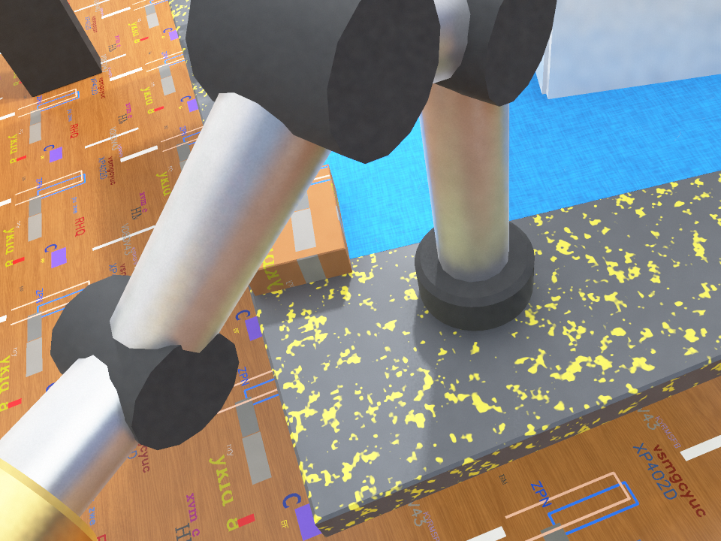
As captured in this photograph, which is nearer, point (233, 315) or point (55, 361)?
point (55, 361)

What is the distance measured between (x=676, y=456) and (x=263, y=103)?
3.045 feet

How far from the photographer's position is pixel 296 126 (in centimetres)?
19.8

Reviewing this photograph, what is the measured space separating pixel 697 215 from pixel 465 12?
27.4cm

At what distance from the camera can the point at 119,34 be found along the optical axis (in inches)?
77.05

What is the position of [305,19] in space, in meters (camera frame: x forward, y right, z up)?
(0.179, -0.016, 0.071)

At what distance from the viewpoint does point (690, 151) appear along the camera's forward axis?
0.463 meters

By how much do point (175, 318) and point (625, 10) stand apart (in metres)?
0.399

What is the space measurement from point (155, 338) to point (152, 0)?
2.096 metres

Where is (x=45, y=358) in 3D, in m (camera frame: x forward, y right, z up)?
(1.241, -0.615, -0.171)

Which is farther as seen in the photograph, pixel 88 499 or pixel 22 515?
pixel 88 499

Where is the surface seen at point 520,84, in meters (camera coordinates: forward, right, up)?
(0.275, 0.069, 0.080)

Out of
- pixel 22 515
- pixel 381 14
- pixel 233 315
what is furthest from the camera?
pixel 233 315

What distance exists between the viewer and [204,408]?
29.0 centimetres

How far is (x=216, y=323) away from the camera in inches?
10.27

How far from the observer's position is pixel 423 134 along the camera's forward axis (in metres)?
0.317

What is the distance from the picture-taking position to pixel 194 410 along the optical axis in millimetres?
285

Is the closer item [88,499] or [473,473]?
[88,499]

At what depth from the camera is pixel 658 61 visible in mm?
497

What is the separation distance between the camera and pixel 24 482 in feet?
0.724

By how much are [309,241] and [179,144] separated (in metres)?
1.242

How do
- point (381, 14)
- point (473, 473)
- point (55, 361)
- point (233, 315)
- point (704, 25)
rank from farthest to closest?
point (233, 315) > point (704, 25) > point (473, 473) > point (55, 361) > point (381, 14)

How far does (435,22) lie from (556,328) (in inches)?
9.61
